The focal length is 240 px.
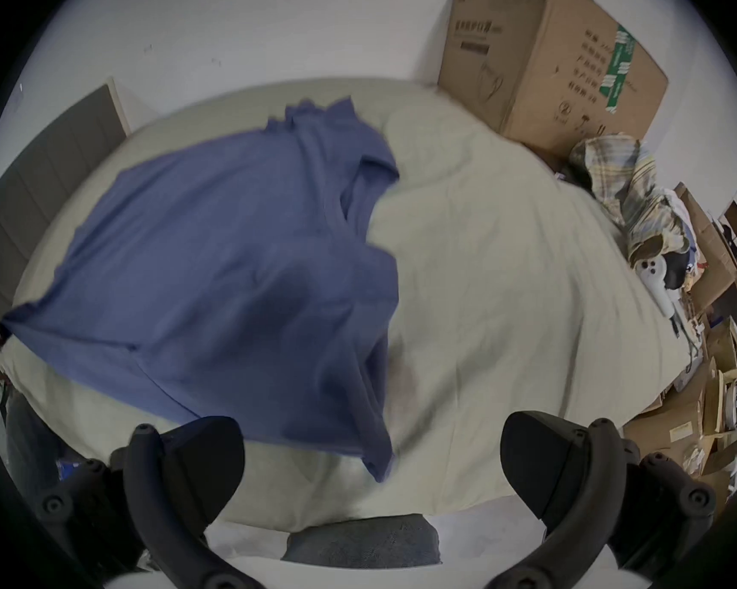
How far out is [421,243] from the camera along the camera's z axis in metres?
0.223

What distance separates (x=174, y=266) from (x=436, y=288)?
255mm

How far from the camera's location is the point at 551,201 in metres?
0.304

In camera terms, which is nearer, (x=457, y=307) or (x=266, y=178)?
(x=457, y=307)

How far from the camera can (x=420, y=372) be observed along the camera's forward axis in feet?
0.540

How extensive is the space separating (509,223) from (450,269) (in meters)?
0.125

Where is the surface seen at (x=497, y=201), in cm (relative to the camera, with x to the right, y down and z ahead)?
(16.8, -12.2, 27.5)

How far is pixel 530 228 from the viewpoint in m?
0.258

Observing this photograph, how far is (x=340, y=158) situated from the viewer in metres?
0.276

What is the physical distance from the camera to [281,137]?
0.314 m

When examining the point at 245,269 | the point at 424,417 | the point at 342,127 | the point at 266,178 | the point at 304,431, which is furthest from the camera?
the point at 342,127

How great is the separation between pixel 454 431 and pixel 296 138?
1.330 feet

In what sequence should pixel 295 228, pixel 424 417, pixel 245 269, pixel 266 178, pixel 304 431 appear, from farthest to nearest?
pixel 266 178
pixel 295 228
pixel 245 269
pixel 304 431
pixel 424 417

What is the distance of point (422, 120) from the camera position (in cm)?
40.7

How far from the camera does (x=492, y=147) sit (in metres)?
0.381

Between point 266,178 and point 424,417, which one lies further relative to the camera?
point 266,178

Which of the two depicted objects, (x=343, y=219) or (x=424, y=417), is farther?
(x=343, y=219)

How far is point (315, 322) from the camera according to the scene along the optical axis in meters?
0.184

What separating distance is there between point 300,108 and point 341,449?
1.890 ft

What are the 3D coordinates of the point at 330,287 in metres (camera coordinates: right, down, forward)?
(-0.031, -0.006, 0.195)

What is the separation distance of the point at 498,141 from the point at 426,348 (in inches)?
19.66

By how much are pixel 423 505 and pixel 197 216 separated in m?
0.343

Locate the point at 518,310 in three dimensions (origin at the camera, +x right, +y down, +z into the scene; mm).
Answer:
(137, 15, 195)
